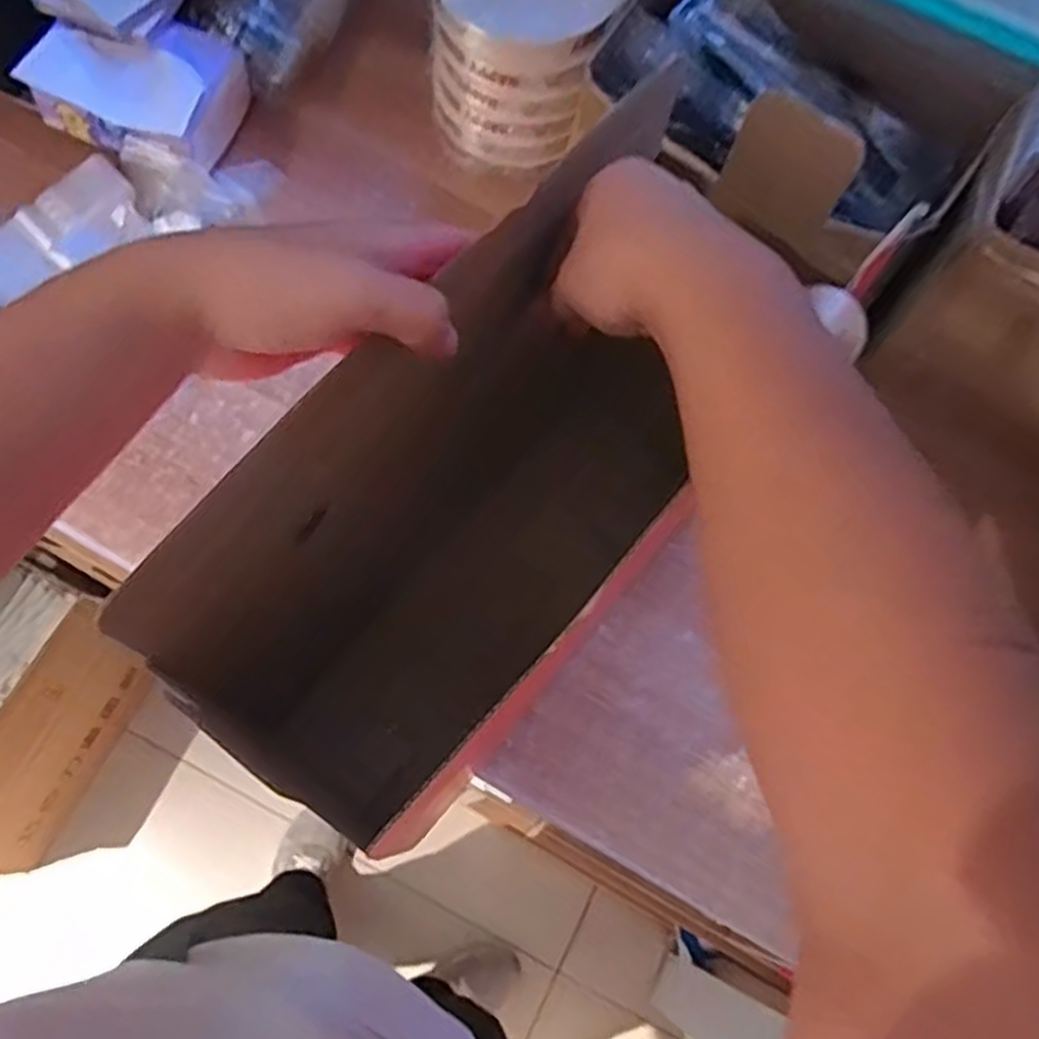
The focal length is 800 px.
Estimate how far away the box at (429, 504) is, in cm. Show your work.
Endpoints: (105, 634), (682, 62)
Actual size: about 44.0 cm
Size in pixels = sqrt((682 - 105)^2 + (634 - 62)^2) = 812 px
Distance = focal length * actual size / size in pixels = 800 * 44.0 / 812 = 43.3 cm
